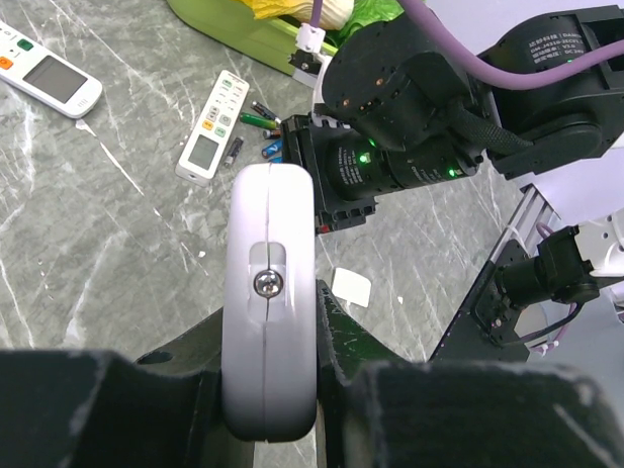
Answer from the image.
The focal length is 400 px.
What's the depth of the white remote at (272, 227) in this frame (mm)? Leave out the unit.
72
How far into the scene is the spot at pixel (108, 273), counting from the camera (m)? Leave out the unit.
0.321
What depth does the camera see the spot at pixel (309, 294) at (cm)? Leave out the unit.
7.0
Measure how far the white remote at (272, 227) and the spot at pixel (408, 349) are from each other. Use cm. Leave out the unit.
42.4
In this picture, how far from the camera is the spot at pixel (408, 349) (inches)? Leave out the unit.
18.0
